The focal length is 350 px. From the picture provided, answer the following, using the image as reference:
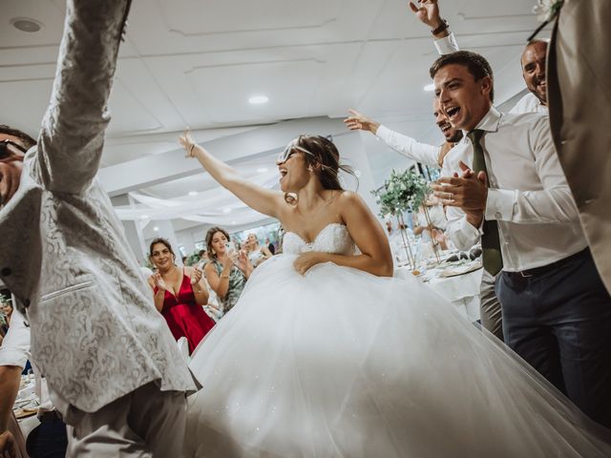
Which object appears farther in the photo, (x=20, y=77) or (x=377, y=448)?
(x=20, y=77)

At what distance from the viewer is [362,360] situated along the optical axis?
1.14 meters

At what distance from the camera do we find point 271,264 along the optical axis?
184 cm

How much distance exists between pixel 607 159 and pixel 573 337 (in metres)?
0.91

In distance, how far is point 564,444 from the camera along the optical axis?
1.20 m

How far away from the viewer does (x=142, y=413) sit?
0.91m

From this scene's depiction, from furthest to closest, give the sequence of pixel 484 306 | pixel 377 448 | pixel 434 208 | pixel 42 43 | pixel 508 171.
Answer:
pixel 434 208 → pixel 42 43 → pixel 484 306 → pixel 508 171 → pixel 377 448

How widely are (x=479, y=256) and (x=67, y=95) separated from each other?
387cm

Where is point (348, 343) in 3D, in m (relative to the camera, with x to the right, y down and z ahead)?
(0.15, 0.39, 1.19)

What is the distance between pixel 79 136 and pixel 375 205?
6501 millimetres

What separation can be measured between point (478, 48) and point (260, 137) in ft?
12.7

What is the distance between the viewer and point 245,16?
354cm

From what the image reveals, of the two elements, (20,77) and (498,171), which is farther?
(20,77)

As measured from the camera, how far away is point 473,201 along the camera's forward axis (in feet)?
4.14

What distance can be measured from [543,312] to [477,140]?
0.74 metres

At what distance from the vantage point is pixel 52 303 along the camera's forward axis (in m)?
0.86

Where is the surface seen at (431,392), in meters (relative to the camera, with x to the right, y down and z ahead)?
(0.39, 0.51, 1.10)

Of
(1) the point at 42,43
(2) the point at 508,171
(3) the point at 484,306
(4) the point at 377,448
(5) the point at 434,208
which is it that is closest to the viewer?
(4) the point at 377,448

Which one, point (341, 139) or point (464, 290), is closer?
point (464, 290)

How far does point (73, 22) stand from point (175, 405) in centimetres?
94

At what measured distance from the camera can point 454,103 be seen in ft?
5.16

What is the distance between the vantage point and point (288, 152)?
6.59 ft

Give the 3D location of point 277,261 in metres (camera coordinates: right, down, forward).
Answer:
(-0.15, 0.17, 1.84)
